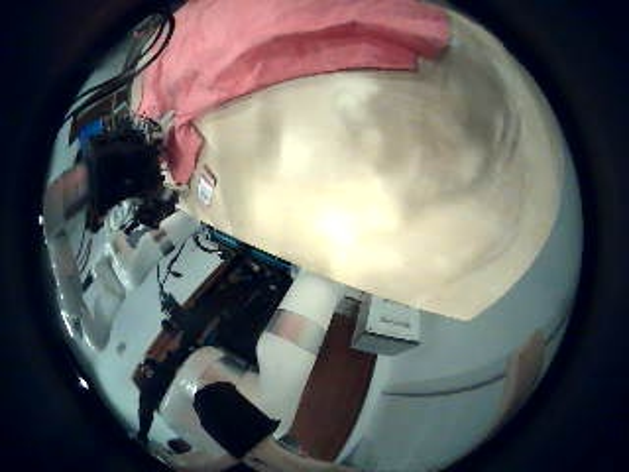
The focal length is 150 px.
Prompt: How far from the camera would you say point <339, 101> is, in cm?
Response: 10.4

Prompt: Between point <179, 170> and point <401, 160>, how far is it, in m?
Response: 0.380

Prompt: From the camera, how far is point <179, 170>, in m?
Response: 0.230

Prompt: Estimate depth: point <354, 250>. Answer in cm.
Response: 19.8

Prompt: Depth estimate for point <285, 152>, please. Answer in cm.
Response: 15.3

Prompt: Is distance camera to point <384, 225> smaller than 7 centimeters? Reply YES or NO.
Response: NO.

